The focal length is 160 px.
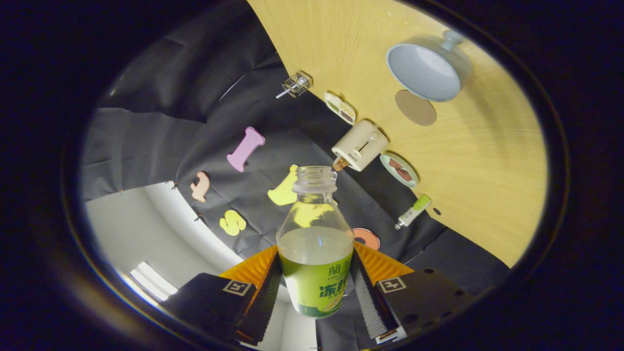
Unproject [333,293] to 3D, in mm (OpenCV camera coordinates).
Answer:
(14, 105, 91)

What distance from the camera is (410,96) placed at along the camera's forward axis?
228 mm

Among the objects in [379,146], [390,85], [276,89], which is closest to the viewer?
[390,85]

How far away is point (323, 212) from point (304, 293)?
0.080 metres

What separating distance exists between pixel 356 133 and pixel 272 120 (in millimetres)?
533

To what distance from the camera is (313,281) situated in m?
0.088

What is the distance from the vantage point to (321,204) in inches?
4.17

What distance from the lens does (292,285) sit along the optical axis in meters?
0.098

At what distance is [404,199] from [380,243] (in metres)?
0.350

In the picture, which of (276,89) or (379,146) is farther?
(276,89)

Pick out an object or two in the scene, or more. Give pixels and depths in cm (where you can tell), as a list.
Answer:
- small green-capped tube (413,210): 54.3 cm
- handle (453,38)
- little wire basket (296,85)
- light wooden table (487,161)
- cream toaster-like appliance (360,145): 46.5 cm
- round brown coaster (415,107): 24.7 cm

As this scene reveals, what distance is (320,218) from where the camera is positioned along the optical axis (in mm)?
101

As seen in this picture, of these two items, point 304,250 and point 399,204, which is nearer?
point 304,250

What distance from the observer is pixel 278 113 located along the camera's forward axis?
77.5cm

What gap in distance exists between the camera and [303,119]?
765mm

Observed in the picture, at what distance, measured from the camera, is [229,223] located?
0.956m

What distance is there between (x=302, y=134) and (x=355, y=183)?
0.399 meters

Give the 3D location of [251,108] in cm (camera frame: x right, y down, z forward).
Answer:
(-38.8, -47.8, 78.8)
